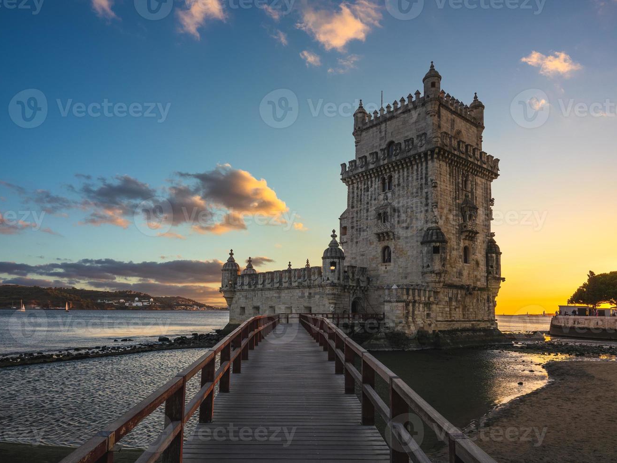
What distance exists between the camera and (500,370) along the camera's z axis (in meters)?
23.5

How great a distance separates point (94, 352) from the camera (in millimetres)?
35479

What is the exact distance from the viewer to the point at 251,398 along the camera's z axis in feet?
26.6

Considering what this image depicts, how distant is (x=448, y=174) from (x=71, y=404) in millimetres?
28548

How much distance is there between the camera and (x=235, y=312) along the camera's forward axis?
4627 centimetres

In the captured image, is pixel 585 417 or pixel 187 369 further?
pixel 585 417

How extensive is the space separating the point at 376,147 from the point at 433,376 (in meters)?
22.6

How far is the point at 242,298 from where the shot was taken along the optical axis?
4545cm

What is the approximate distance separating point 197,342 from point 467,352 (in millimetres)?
25729

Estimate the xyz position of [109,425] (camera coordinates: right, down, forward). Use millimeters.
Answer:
(-1370, 1337, 2969)

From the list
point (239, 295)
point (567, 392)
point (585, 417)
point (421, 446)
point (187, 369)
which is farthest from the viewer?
point (239, 295)

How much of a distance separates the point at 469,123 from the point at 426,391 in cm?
2753

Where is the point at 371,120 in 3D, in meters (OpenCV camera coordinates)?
(5.72, -10.05, 38.94)

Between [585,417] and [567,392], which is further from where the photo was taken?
[567,392]

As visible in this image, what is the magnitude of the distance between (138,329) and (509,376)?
2813 inches

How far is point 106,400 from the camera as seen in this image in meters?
16.7

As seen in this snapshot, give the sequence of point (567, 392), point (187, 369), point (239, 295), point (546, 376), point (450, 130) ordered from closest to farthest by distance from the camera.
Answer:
1. point (187, 369)
2. point (567, 392)
3. point (546, 376)
4. point (450, 130)
5. point (239, 295)

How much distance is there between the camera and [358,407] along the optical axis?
770 cm

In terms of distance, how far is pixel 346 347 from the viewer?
877 cm

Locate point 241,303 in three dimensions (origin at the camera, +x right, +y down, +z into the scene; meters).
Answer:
(-7.10, 7.59, 45.57)

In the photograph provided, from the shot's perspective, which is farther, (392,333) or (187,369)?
(392,333)

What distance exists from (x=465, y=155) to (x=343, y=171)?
1083cm

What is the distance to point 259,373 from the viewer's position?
1053cm
